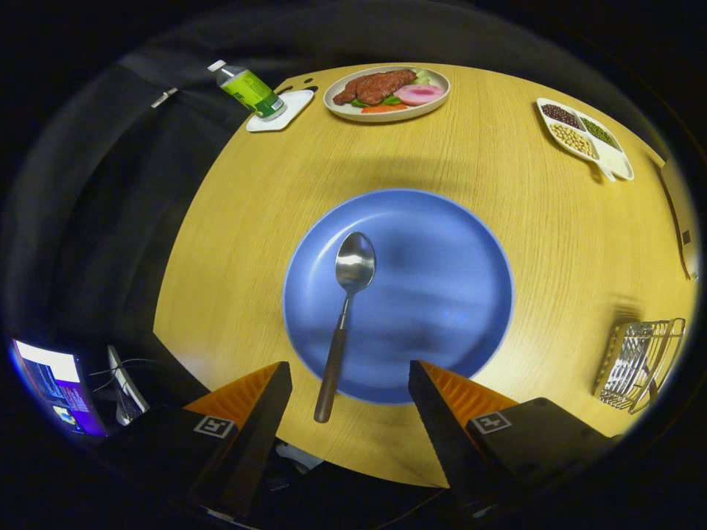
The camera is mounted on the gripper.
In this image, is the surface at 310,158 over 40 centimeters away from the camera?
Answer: Nope.
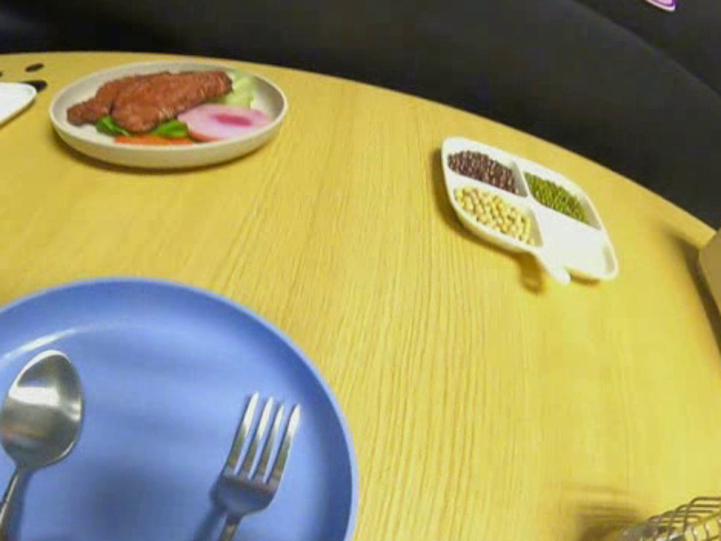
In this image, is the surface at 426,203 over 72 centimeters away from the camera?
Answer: Nope.
